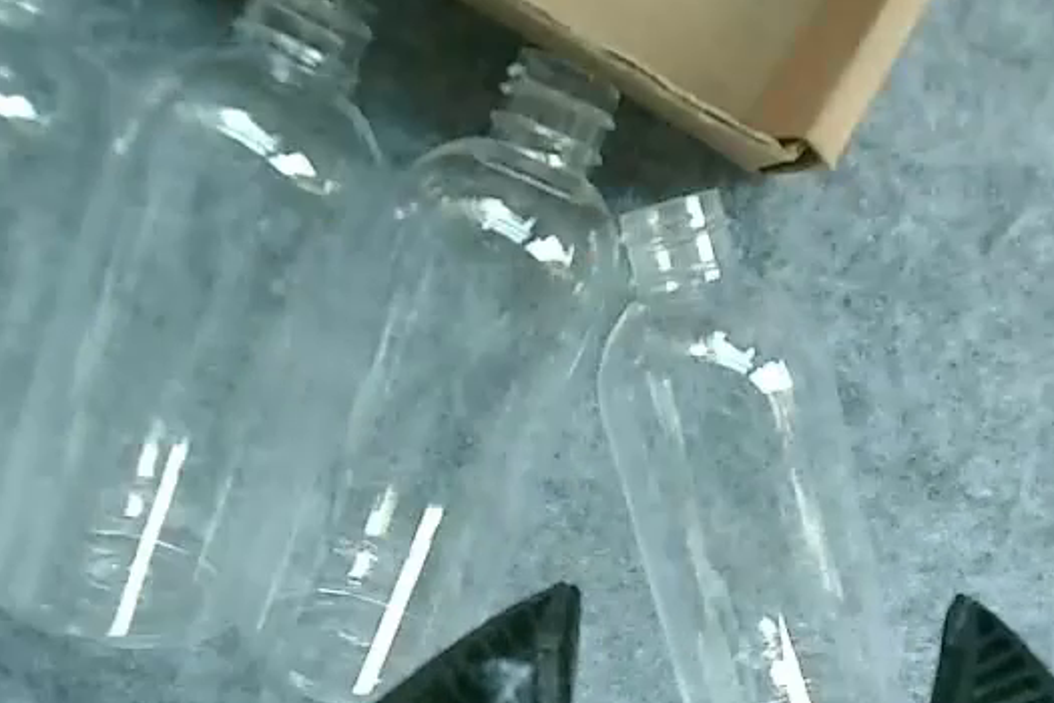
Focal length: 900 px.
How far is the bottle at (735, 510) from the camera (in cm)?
19.0
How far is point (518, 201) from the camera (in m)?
0.143
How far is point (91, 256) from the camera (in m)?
0.168
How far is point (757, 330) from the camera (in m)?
0.181
